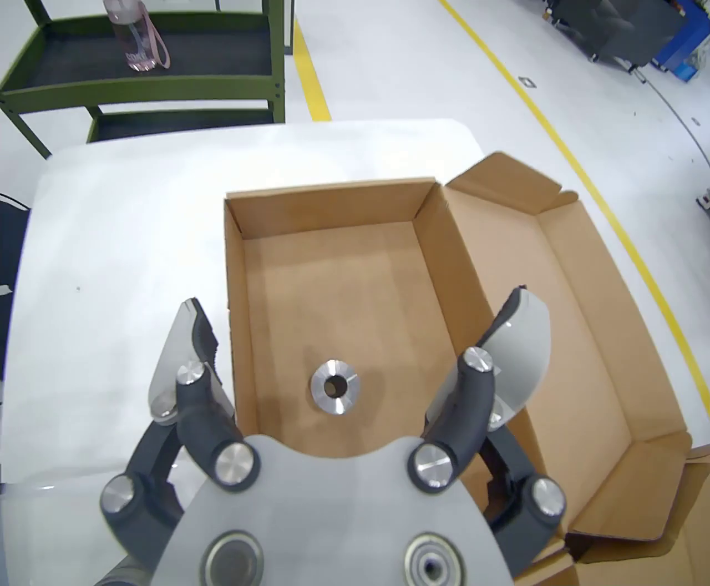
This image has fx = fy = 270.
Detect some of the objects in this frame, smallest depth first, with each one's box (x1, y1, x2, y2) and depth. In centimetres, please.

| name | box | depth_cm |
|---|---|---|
| silver metal ring | [310, 359, 360, 415] | 20.5 |
| open cardboard box | [225, 153, 691, 561] | 29.1 |
| clear pink water bottle | [103, 0, 170, 72] | 57.8 |
| green utility cart | [0, 0, 285, 158] | 61.5 |

